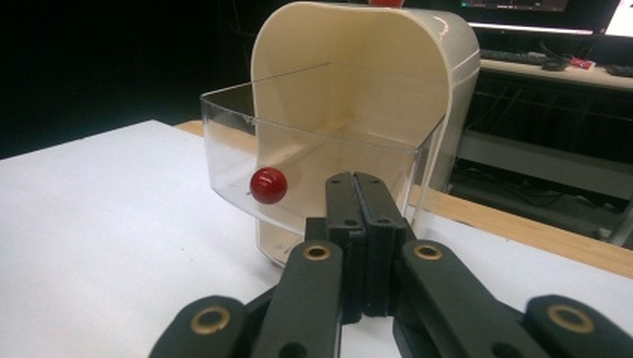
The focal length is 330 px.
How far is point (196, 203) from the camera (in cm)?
37.3
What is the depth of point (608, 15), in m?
1.139
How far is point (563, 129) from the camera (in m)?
1.635
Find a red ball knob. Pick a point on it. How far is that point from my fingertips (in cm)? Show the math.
Where the fingertips would meet: pixel (343, 198), depth ~ 11.2 cm
Red ball knob: pixel (269, 184), depth ~ 14.7 cm
Forward = object depth - fingertip depth = 14.7 - 11.2 = 3.5 cm
Right of the fingertips ~ -3.0 cm
Down from the fingertips ~ -0.4 cm
Total distance = sqrt(forward**2 + right**2 + down**2) = sqrt(3.5**2 + (-3.0)**2 + (-0.4)**2) = 4.6 cm
